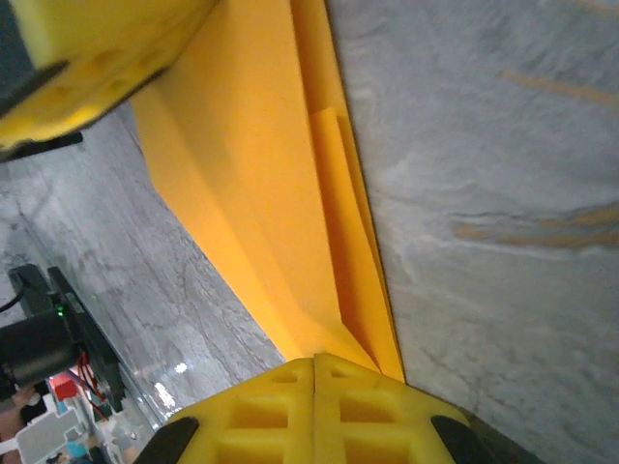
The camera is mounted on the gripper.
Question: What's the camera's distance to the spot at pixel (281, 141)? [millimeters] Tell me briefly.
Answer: From where the picture was taken, the spot at pixel (281, 141) is about 81 millimeters away.

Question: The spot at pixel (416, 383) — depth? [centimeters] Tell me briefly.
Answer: Along the camera's viewing axis, the spot at pixel (416, 383) is 7.3 centimeters out.

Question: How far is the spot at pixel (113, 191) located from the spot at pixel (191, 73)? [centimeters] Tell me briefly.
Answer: Straight-line distance, the spot at pixel (113, 191) to the spot at pixel (191, 73): 11.2 centimeters.

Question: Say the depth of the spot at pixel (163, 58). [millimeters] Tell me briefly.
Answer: The camera sees the spot at pixel (163, 58) at a depth of 94 millimeters.

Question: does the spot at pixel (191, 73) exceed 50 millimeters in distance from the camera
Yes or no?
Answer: Yes.

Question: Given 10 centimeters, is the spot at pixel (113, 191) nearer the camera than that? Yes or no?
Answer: No.

